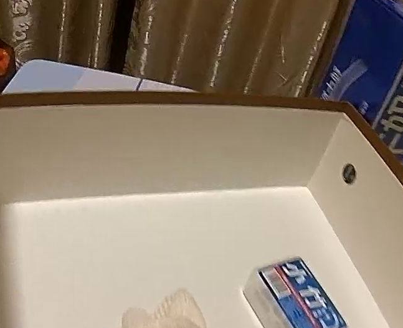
Q: Which is nearer to the camera, would you say: the blue packet at <300, 302> or the white box at <150, 149>?
A: blue packet
Q: From this vantage point, how far off is pixel <208, 106> (inches)? Roughly is fine.
A: 16
Q: In terms of depth, which comes first from the camera: pixel <65, 27> or pixel <271, 98>?
A: pixel <271, 98>
Q: Tell me by how much pixel <221, 87> is farther from the camera than pixel <193, 114>. Answer in inches. Roughly is fine.
A: 47
